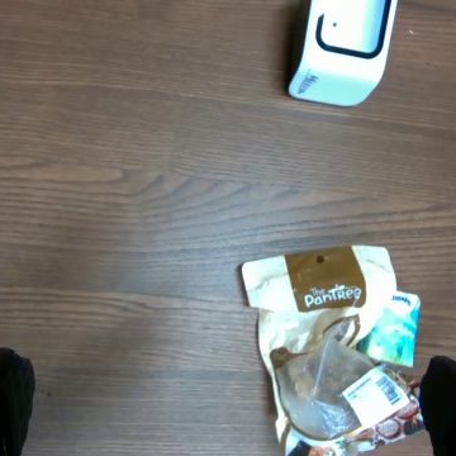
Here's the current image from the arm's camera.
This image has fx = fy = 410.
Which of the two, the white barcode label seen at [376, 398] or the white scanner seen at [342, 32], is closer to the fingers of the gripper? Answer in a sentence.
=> Of the white barcode label seen at [376, 398] and the white scanner seen at [342, 32], the one closer to the gripper's fingertips is the white barcode label.
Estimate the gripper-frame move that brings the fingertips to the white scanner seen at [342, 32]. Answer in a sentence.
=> The gripper should go 120 mm right, 69 mm up and 383 mm forward.
